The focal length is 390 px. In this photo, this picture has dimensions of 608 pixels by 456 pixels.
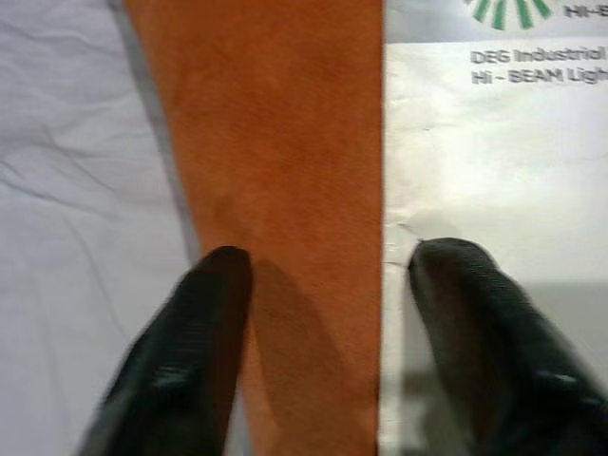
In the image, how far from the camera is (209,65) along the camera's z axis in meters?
0.130

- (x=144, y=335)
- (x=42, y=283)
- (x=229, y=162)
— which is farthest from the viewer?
(x=42, y=283)

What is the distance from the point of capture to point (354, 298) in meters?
0.106

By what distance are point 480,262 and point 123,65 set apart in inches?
9.80

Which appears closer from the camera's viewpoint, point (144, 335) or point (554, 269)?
point (144, 335)

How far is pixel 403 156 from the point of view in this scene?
11.3 cm

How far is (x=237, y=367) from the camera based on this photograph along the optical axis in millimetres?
85

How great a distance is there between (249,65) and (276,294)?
7.2 centimetres

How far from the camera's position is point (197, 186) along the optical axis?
130mm

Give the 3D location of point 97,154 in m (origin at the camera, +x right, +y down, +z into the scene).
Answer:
(-0.119, -0.042, 0.216)

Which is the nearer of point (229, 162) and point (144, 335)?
point (144, 335)

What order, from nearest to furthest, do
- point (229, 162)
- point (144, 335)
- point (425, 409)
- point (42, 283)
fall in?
point (144, 335) → point (425, 409) → point (229, 162) → point (42, 283)

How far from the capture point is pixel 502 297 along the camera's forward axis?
0.229ft

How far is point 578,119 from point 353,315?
84mm

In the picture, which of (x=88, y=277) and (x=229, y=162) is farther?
(x=88, y=277)

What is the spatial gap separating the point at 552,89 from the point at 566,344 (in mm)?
83

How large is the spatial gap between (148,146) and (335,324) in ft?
0.541

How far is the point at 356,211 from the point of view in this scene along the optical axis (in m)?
0.108

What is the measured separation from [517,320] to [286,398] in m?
0.069

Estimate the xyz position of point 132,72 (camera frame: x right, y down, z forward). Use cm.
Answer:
(-10.9, -9.7, 23.9)

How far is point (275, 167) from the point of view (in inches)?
4.56

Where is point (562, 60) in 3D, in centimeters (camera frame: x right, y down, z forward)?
(7.5, -4.9, 11.1)

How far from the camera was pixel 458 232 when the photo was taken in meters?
0.111
